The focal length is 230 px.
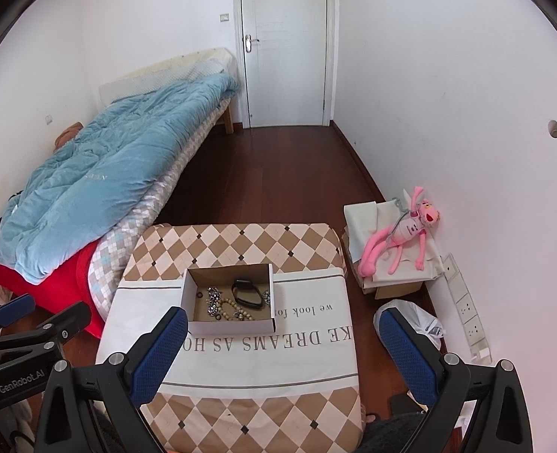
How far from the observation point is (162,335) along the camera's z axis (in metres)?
0.079

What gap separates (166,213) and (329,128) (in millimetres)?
1861

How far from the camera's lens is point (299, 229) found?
0.614 metres

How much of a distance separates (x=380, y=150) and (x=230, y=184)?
40.21 inches

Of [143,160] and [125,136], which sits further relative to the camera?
[125,136]

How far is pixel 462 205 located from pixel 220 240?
0.799 m

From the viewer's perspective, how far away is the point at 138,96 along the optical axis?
166.2cm

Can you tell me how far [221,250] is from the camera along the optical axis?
0.572 m

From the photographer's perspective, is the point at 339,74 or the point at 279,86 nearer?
the point at 339,74

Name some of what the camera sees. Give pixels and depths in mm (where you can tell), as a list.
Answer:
- black watch band [247,293]
- open white cardboard box [232,326]: 384 mm
- silver chain [212,301]
- blue quilt [97,176]: 575 mm
- checked cloth [315,363]: 369 mm
- plastic bag [420,318]: 666 mm

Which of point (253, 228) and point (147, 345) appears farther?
point (253, 228)

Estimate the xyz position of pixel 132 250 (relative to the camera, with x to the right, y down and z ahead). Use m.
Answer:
(-0.461, 0.067, 0.620)

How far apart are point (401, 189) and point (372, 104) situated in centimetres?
63.8

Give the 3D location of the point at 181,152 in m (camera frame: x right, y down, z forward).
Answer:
(-0.469, -0.365, 1.010)

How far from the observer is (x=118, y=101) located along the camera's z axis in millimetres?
1708

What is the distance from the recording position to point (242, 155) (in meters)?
1.884

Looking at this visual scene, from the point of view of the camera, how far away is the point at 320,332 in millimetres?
414

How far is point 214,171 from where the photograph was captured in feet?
5.634
